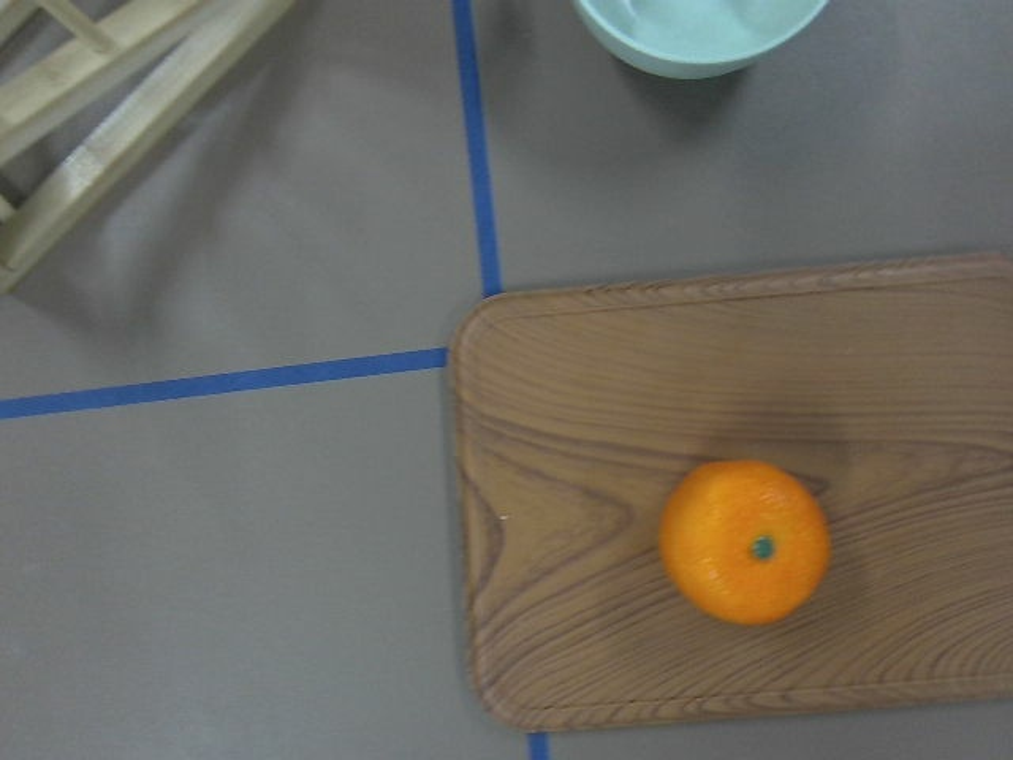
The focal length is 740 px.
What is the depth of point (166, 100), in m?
0.376
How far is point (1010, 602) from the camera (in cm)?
35.0
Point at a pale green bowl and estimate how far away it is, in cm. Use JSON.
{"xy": [670, 38], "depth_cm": 38.0}
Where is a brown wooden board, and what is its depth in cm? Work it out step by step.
Position in the image: (863, 379)
Edge pixels: (728, 277), (759, 714)
Size in pixels = sqrt((759 - 728)^2 + (714 - 277)^2) = 438 px
Physical size ≈ 21.5 cm
Distance from the camera = focal length * physical size / size in pixels = 740 * 21.5 / 438 = 36.3 cm
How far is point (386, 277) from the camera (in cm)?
38.4
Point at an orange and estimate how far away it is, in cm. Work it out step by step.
Position in the image: (744, 537)
Edge pixels: (687, 597), (800, 484)
Size in pixels = sqrt((800 - 687)^2 + (597 - 484)^2) = 160 px
Physical size ≈ 6.9 cm
Distance from the camera = focal length * physical size / size in pixels = 740 * 6.9 / 160 = 31.9 cm
